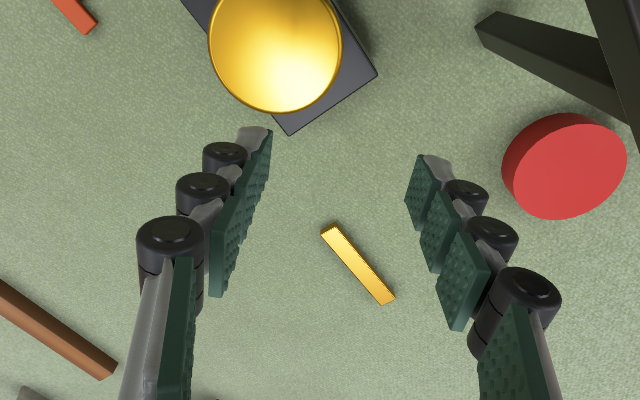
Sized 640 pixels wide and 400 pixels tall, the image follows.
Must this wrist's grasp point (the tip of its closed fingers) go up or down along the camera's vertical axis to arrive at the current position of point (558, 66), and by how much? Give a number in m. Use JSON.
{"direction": "up", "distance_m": 0.066}

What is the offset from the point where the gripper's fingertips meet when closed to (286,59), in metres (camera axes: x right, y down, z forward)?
(-0.030, -0.088, 0.115)

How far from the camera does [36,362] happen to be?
58.6 centimetres

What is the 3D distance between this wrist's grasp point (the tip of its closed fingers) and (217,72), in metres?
0.165

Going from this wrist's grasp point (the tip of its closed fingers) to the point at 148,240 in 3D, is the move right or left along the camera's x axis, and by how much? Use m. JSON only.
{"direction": "left", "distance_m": 0.045}

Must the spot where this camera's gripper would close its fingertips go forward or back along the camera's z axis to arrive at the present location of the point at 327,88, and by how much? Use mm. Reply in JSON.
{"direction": "forward", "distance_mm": 125}

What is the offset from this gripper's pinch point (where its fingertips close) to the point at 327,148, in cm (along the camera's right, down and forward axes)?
(-0.1, -4.7, 25.4)

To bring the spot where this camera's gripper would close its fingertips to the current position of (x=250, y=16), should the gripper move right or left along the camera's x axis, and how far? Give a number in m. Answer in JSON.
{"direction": "left", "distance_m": 0.052}

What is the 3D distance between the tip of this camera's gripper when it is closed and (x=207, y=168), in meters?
0.049

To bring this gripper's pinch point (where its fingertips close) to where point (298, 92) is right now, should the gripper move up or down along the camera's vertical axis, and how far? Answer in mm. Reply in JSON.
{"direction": "up", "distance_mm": 69}

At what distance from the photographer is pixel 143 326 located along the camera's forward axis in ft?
0.250

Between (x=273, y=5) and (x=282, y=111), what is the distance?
0.067 m

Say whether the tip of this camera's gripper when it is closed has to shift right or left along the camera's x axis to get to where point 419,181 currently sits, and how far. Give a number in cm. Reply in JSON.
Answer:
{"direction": "right", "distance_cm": 3.0}

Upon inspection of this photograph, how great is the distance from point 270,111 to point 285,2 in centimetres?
7.0

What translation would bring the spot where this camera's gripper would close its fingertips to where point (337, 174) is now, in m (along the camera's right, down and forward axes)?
(0.010, -0.022, 0.268)

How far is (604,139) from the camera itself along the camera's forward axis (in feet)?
1.168

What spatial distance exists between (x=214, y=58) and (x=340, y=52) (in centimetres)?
8.3

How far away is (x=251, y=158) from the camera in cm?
13.8

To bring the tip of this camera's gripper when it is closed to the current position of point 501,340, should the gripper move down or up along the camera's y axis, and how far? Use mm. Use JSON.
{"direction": "down", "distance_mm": 36}

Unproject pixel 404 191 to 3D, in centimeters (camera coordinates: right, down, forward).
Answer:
(8.9, -0.9, 42.5)
